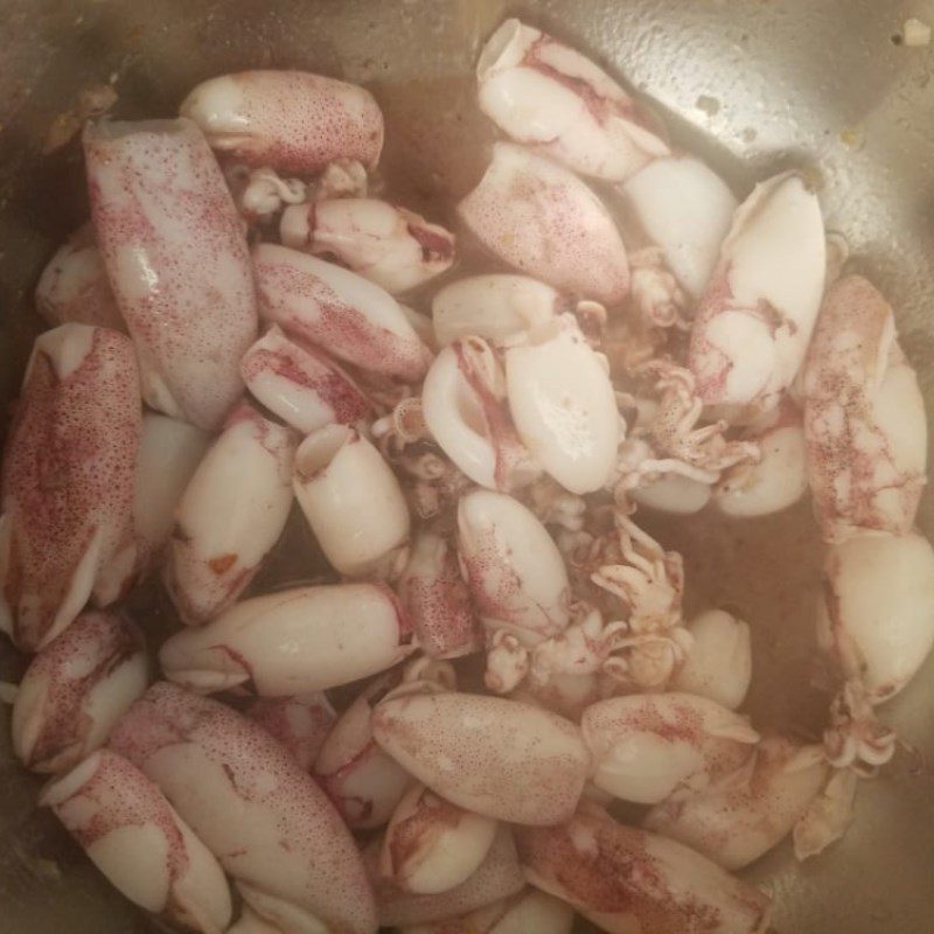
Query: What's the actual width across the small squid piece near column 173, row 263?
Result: 3.4 cm
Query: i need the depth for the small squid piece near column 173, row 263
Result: 37.6 cm
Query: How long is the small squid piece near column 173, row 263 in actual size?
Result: 7.6 cm
